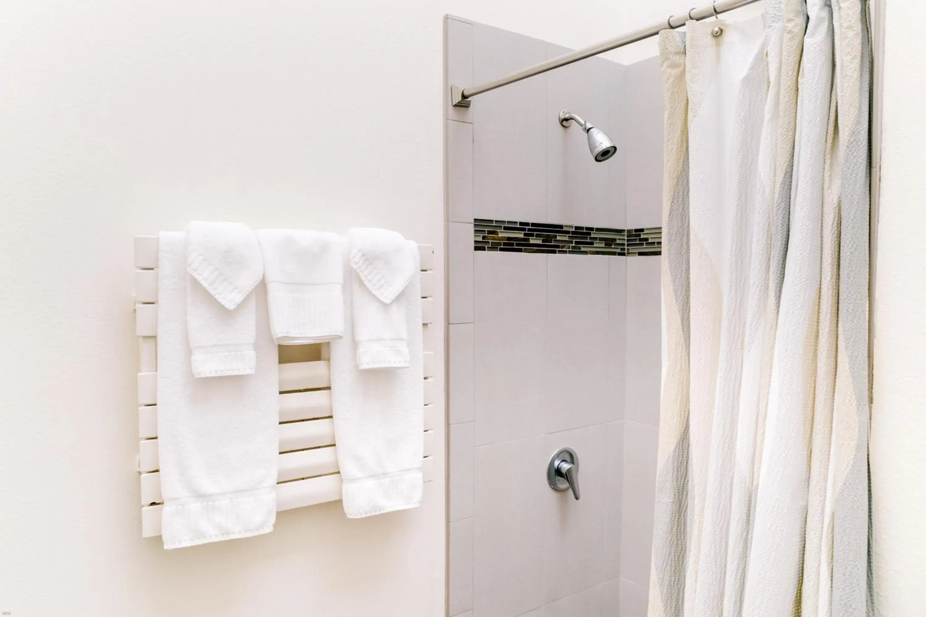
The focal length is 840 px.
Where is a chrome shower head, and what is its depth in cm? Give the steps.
Location: (594, 137)
Opposite edges: (562, 110), (613, 155)
Size in the image = sqrt((613 - 562)^2 + (155 - 110)^2) = 68 px
Physical size: about 18.0 cm
Distance = focal length * physical size / size in the image = 840 * 18.0 / 68 = 222.4 cm
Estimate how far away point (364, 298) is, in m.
1.995
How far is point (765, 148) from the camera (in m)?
1.667
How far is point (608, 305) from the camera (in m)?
2.669
